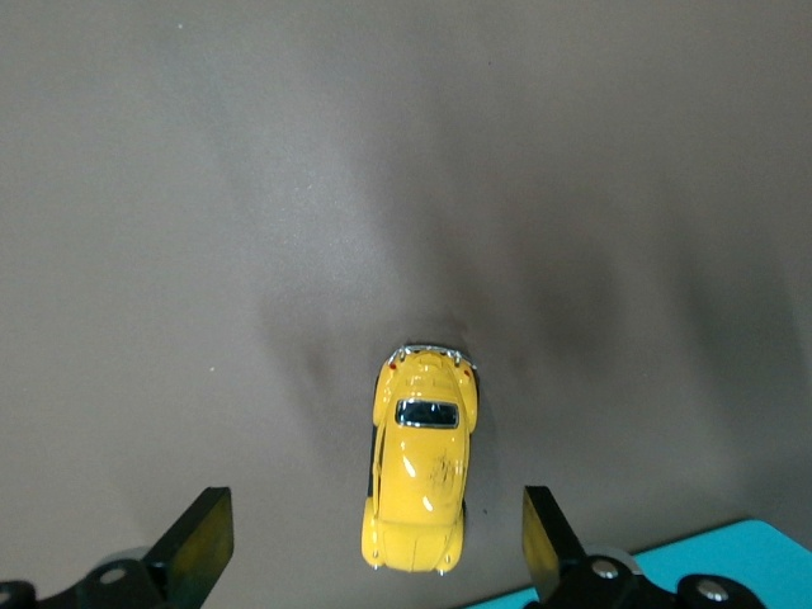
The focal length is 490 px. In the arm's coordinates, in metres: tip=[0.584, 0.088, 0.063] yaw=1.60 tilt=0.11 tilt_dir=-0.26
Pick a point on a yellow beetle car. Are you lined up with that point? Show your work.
Yellow beetle car: at (426, 396)
Spot straight below the gripper: (386, 449)
Offset right in the image ~ 0.017 m
Offset up in the image ~ 0.020 m
Image right, in the arm's axes = (cos(yaw), sin(yaw)) = (cos(1.60), sin(1.60)) = (-0.029, 1.000)
Image up, in the arm's axes = (-sin(yaw), cos(yaw)) = (-1.000, -0.029)
Move = offset right * image right + offset up * image up = 0.017 * (-0.029, 1.000) + 0.020 * (-1.000, -0.029) = (-0.020, 0.016) m
New position = tip + move = (0.584, 0.088) + (-0.020, 0.016) = (0.564, 0.104) m
Length of the move = sqrt((-0.020)**2 + 0.016**2) = 0.026 m
Lined up (within 0.02 m)? 0.026 >= 0.02, so no
